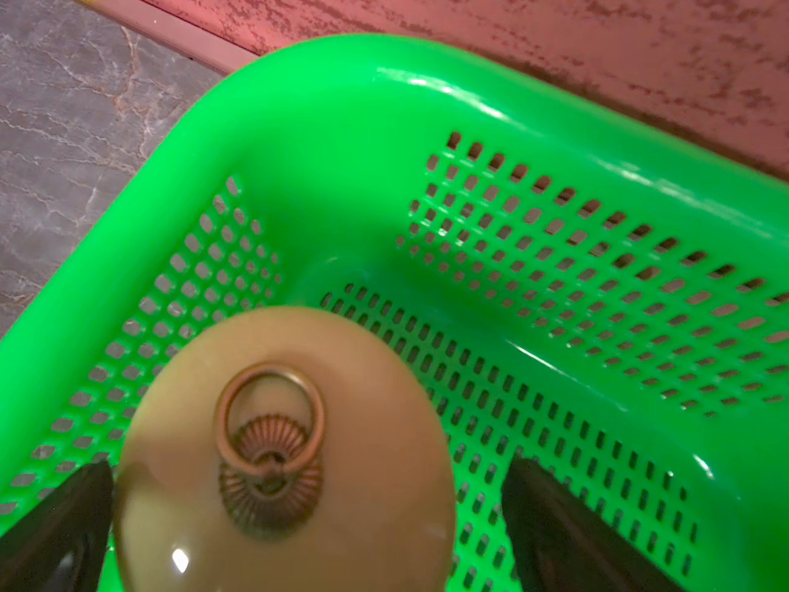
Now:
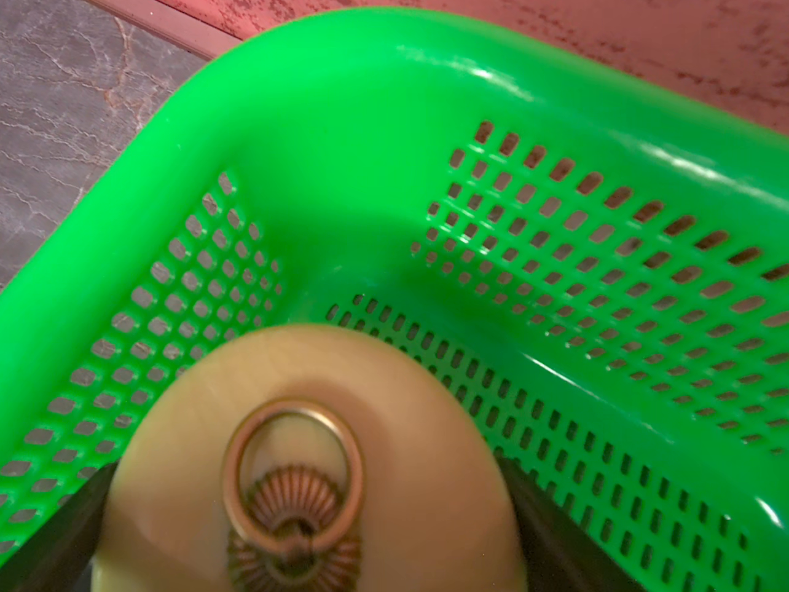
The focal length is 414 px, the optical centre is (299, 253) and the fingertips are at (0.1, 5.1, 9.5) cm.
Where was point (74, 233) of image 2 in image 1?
[109, 232]
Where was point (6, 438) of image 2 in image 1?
[55, 399]
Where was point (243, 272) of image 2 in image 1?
[247, 263]
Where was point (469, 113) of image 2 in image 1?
[442, 125]
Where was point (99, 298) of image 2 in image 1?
[129, 285]
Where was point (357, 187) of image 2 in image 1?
[348, 188]
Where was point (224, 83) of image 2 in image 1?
[233, 100]
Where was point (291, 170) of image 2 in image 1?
[290, 174]
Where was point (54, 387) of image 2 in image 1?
[93, 358]
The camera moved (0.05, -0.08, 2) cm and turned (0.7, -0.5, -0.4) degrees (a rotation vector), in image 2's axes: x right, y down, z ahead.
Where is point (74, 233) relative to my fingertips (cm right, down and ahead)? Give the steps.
Same point in image 1: (109, 232)
Lens distortion: small
Without the rotation = (109, 232) rotated by (-0.7, 0.5, 0.4) degrees = (114, 236)
Parallax in x = 114 - 74 = 40 px
Pixels from centre = 114 - 299 = -185 px
Depth = (focal length * move right - pixels from centre * move ahead) / parallax = (414 * 0.05 - (-185) * 2) / 40 = (20.7 - (-370)) / 40 = 390.7 / 40 = 9.8 cm
Right of the camera = (x - centre x) * depth / focal length = (74 - 299) * 9.8 / 414 = -5.3 cm
Down from the camera = (y - centre y) * depth / focal length = (233 - 253) * 9.8 / 414 = -0.5 cm
Offset = (right, down, depth) - fingertips = (-5.3, -0.5, 9.8) - (0.1, 5.1, 9.5) = (-5.4, -5.6, 0.3) cm
Between the fingers? no
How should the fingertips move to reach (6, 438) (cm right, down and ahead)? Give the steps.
Same point in image 1: (55, 399)
Lens distortion: small
Without the rotation = (55, 399) rotated by (-0.7, 0.5, 0.4) degrees = (58, 402)
Parallax in x = 58 - 6 = 52 px
Pixels from centre = 58 - 299 = -241 px
Depth = (focal length * move right - pixels from centre * move ahead) / parallax = (414 * 0.05 - (-241) * 2) / 52 = (20.7 - (-482)) / 52 = 502.7 / 52 = 9.7 cm
Right of the camera ~ -6.9 cm
Down from the camera ~ 4.0 cm
Offset = (right, down, depth) - fingertips = (-6.9, 4.0, 9.7) - (0.1, 5.1, 9.5) = (-7.0, -1.1, 0.2) cm
Between the fingers? no
